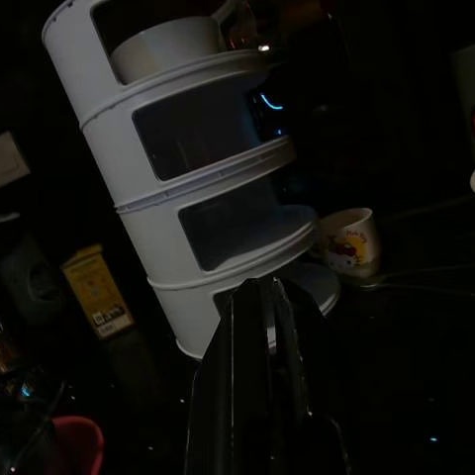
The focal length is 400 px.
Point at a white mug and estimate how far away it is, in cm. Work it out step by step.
Location: (348, 237)
Opposite edges: (342, 211), (357, 276)
Size in the image = √((357 − 342)² + (276 − 211)²) = 67 px
Physical size ≈ 9.6 cm
Depth = focal length × physical size / size in the image = 400 × 9.6 / 67 = 57.3 cm
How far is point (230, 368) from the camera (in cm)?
7.2
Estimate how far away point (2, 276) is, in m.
0.58
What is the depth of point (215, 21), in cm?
48.9
